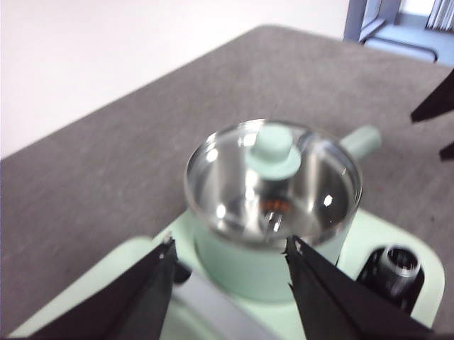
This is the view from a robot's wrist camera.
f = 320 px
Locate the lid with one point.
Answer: <276, 150>
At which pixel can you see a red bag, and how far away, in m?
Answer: I can't tell, because I don't see any red bag.
